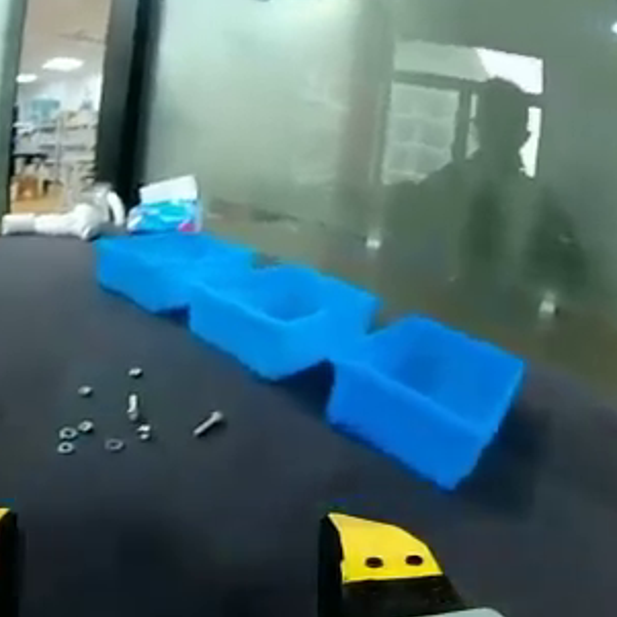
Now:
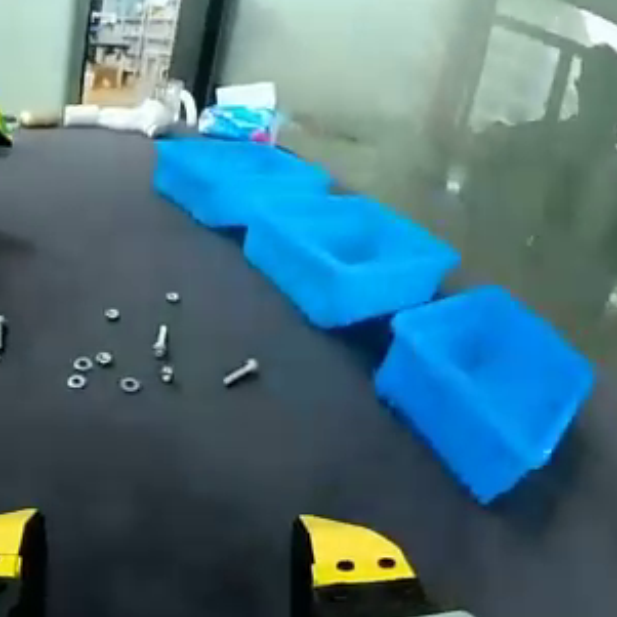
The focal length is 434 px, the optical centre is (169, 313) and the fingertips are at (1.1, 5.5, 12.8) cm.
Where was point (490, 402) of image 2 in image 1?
[432, 400]
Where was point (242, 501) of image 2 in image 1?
[226, 527]
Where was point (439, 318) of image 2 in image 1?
[376, 344]
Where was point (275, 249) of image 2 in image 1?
[218, 317]
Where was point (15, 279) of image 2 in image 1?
out of view
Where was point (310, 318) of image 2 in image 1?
[259, 374]
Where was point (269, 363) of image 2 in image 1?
[231, 414]
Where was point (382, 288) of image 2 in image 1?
[320, 336]
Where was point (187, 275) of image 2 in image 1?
[144, 353]
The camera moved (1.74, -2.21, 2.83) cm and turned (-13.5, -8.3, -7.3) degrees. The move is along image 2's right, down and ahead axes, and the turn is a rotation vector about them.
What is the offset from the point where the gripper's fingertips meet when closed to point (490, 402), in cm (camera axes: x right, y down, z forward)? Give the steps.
Match in image 1: (432, 400)
Lens distortion: large, but it mostly cancels out here
Corrected for the turn = (432, 400) rotated by (13.5, 8.3, 7.3) degrees = (509, 339)
Shift in y = 339 - 402 = -63 px
Pixels from centre = 339 - 313 = 26 px
Depth = (focal length × move down - pixels from centre × move ahead) / shift = (434 × (-2.21) - 26 × 2.83) / (-63) = (-959.14 - 73.58) / (-63) = -1032.72 / (-63) = 16.4 cm
Right of the camera ≈ 15.5 cm
Down from the camera ≈ 4.3 cm
Offset = (right, down, depth) - fingertips = (15.5, 4.3, 16.4) - (1.1, 5.5, 12.8) = (14.4, -1.2, 3.6) cm
Between the fingers? no
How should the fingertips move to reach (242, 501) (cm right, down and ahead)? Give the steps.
Match in image 1: (226, 527)
Lens distortion: too large to triangulate
Depth ≈ 17.5 cm
Right of the camera ≈ 3.2 cm
Down from the camera ≈ 8.2 cm
Offset = (right, down, depth) - fingertips = (3.2, 8.2, 17.5) - (1.1, 5.5, 12.8) = (2.1, 2.7, 4.7) cm
Between the fingers? no
